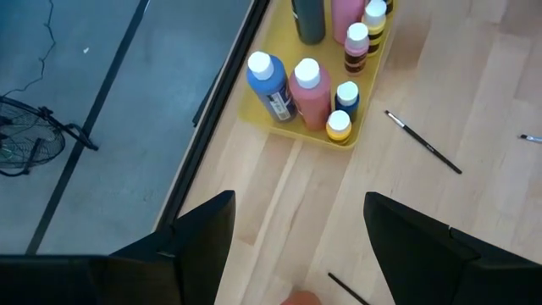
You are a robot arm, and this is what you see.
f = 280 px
Please report the distance between the lens and point (x=137, y=138). Answer: approximately 1.545 m
Find the distance between point (x=210, y=227) and the camera. Answer: approximately 0.077 m
Who's closer to the camera, point (x=320, y=23) or point (x=153, y=77)? Answer: point (x=320, y=23)
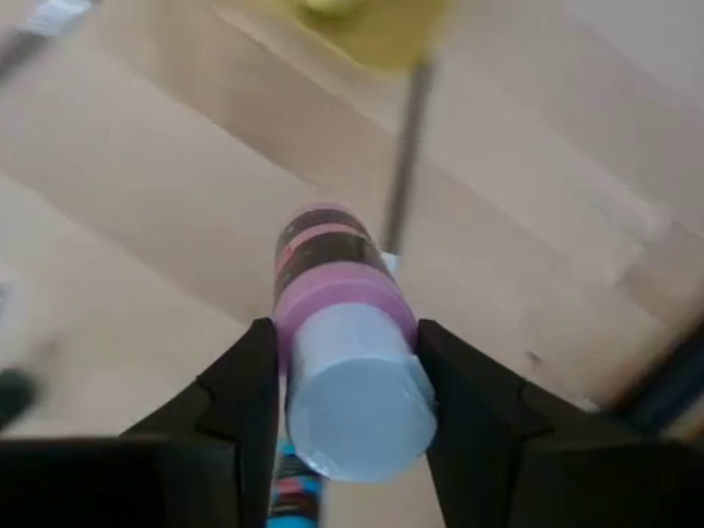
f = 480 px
Please report the distance between the lens and point (x=203, y=47). Answer: approximately 0.240 m
Find the distance between point (x=219, y=211) and the camera. Answer: approximately 0.266 m
Who's closer to the camera, point (x=697, y=251) or point (x=364, y=308)? Answer: point (x=364, y=308)
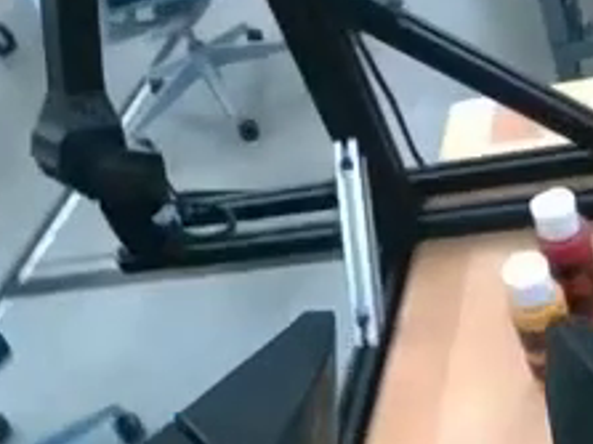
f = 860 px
Please report the distance between the lens and point (x=243, y=224). Answer: approximately 0.794 m
Find the distance between point (x=487, y=179) and the camera. Answer: approximately 0.696 m
Who's closer to the camera, point (x=160, y=331) or point (x=94, y=94)? Answer: point (x=94, y=94)
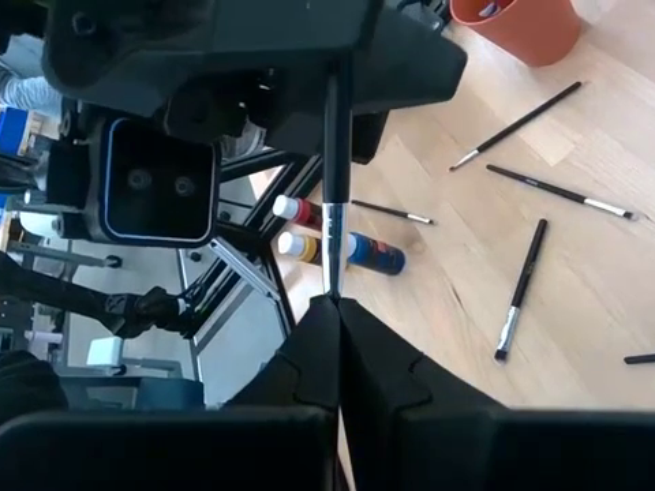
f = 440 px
Please report the distance between the lens and point (x=137, y=269). Answer: approximately 3.800 m
Find the distance between point (x=133, y=300) and the camera. Answer: approximately 0.776 m
Who's closer to the camera, point (x=509, y=23) or point (x=126, y=194)? Answer: point (x=126, y=194)
